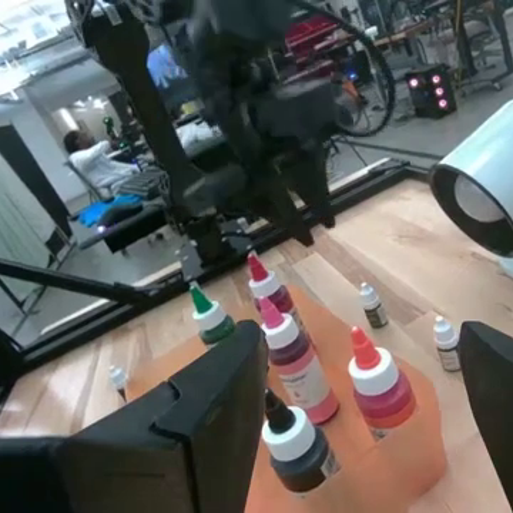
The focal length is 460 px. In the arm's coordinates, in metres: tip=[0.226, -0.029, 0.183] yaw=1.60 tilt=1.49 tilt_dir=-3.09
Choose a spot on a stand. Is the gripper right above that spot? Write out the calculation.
Stand: at (394, 465)
Going straight down, the gripper lands: below the image
Gap right in the image ≈ -0.022 m
Gap up in the image ≈ 0.105 m
Image right, in the arm's axes = (cos(yaw), sin(yaw)) = (cos(1.60), sin(1.60)) = (-0.029, 1.000)
Image up, in the arm's axes = (-sin(yaw), cos(yaw)) = (-1.000, -0.029)
Move = gap right · image right + gap up · image up = -0.022 · (-0.029, 1.000) + 0.105 · (-1.000, -0.029) = (-0.104, -0.025) m
Goal = tip + move = (0.226, -0.029) + (-0.104, -0.025) = (0.122, -0.054) m
Length of the move = √((-0.104)² + (-0.025)²) = 0.107 m
Lined up (within 0.02 m)? 0.107 ≥ 0.02, so no
